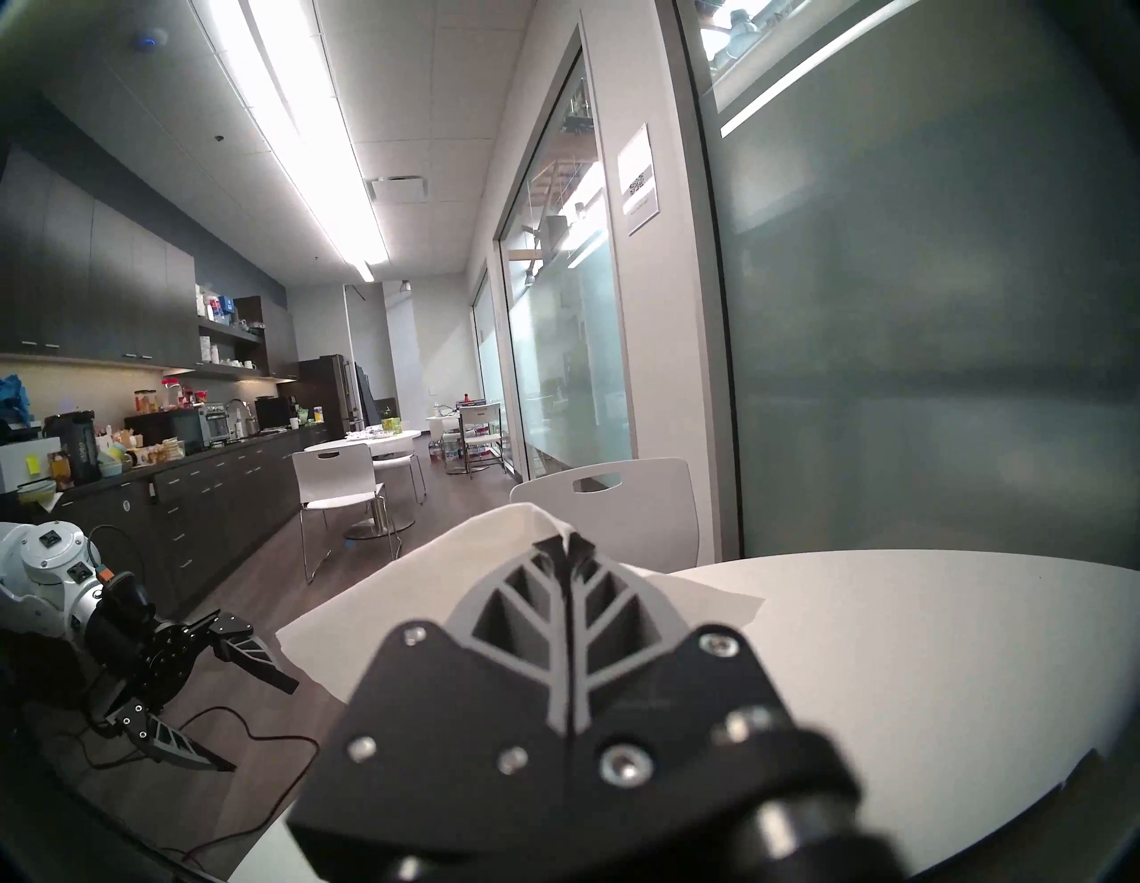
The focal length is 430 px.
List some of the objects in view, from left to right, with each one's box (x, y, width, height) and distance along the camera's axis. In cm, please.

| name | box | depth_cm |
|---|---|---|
| black microwave | [124, 408, 86, 47] | 274.5 |
| black microwave | [255, 397, 38, 32] | 473.0 |
| black refrigerator | [282, 354, 80, 86] | 542.7 |
| white chair | [291, 443, 111, 141] | 258.3 |
| white round table | [305, 430, 115, 110] | 382.2 |
| white chair | [373, 437, 54, 68] | 434.3 |
| white chair | [427, 416, 32, 28] | 582.3 |
| white chair | [458, 403, 48, 74] | 513.9 |
| white chair | [510, 458, 189, 115] | 105.9 |
| white paper sign | [618, 124, 41, 111] | 132.6 |

